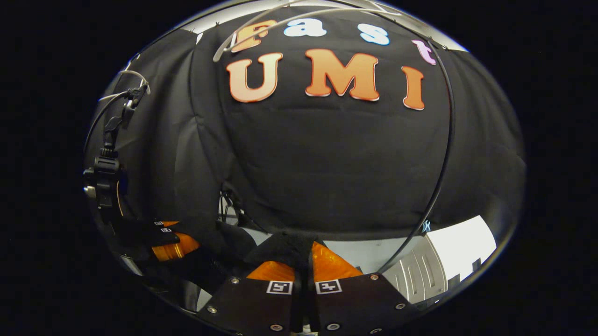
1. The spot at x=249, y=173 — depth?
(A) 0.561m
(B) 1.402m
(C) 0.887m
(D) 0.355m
(C)
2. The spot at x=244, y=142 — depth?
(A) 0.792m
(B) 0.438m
(A)
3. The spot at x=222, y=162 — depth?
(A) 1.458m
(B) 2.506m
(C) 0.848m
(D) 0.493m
(C)
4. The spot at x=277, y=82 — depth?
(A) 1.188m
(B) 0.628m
(B)
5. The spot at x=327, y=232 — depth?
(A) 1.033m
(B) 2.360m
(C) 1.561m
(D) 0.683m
(A)
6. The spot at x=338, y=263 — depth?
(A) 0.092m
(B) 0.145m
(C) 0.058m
(A)
